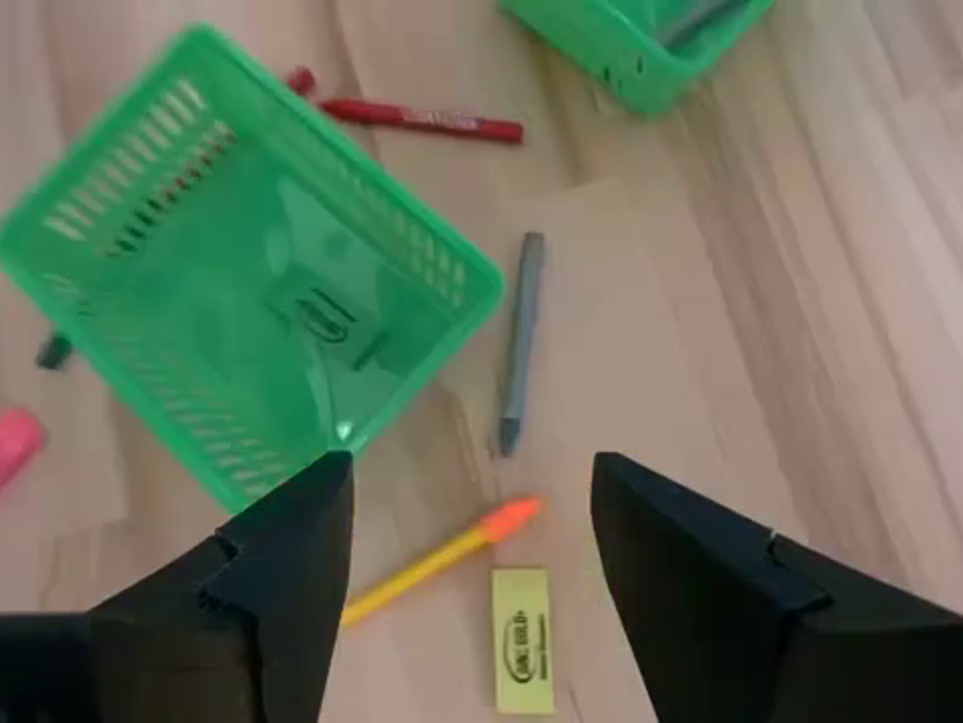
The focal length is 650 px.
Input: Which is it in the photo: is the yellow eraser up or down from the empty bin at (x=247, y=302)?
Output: down
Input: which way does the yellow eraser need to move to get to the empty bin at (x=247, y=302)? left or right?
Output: left
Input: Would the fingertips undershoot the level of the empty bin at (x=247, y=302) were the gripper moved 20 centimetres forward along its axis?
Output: nope
